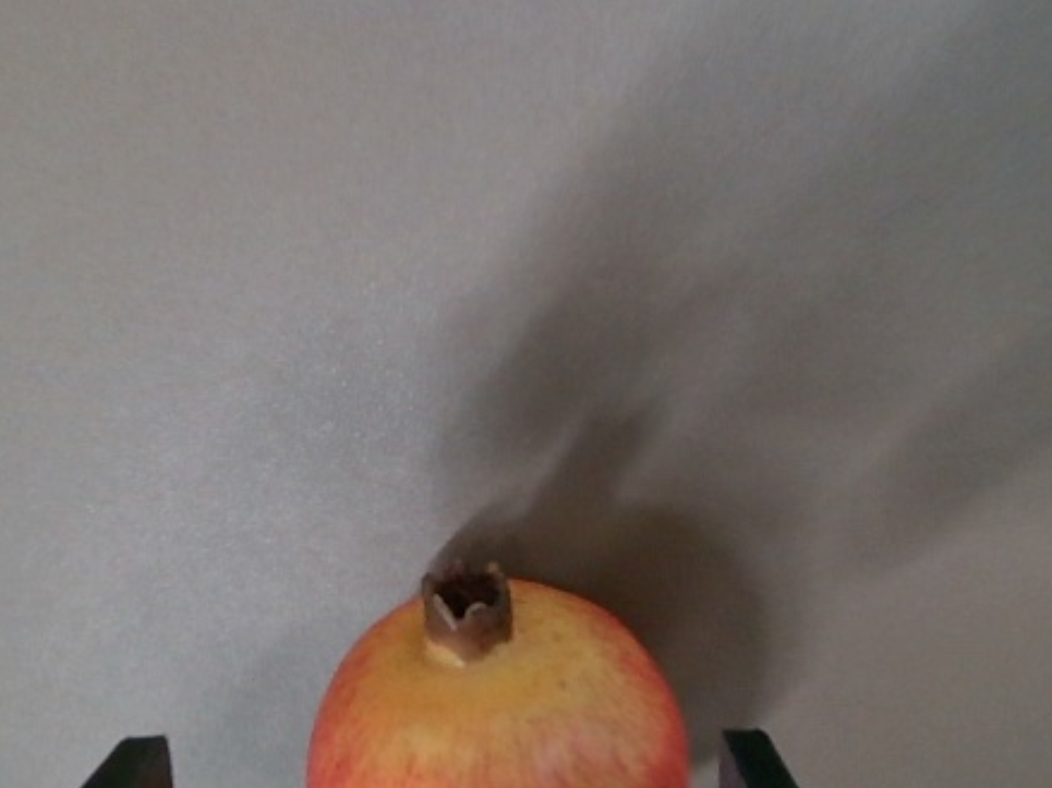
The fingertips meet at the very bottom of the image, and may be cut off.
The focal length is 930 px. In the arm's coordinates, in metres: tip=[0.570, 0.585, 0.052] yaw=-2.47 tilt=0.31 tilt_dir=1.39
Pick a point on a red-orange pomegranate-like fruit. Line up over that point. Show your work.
Red-orange pomegranate-like fruit: at (499, 758)
Spot straight below the gripper: (448, 750)
Offset right in the image ≈ 0.011 m
Offset up in the image ≈ 0.006 m
Image right, in the arm's axes = (cos(yaw), sin(yaw)) = (cos(-2.47), sin(-2.47)) = (-0.783, -0.622)
Image up, in the arm's axes = (-sin(yaw), cos(yaw)) = (0.622, -0.783)
Move = offset right * image right + offset up * image up = 0.011 * (-0.783, -0.622) + 0.006 * (0.622, -0.783) = (-0.005, -0.012) m
Target = tip + move = (0.570, 0.585) + (-0.005, -0.012) = (0.565, 0.573) m
Distance to move = sqrt((-0.005)^2 + (-0.012)^2) = 0.013 m
Lined up before moving (within 0.02 m)? 0.013 < 0.02, so yes
